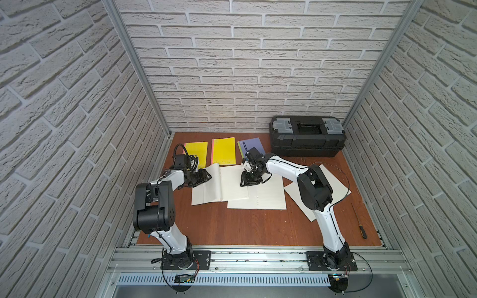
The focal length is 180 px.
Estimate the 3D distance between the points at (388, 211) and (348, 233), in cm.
21.7
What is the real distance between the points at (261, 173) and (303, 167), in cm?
25.3
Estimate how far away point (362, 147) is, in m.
1.04
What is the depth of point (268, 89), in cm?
102.3
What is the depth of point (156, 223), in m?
0.47
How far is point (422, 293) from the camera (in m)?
0.69
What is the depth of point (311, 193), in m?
0.57
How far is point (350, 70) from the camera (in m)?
0.94
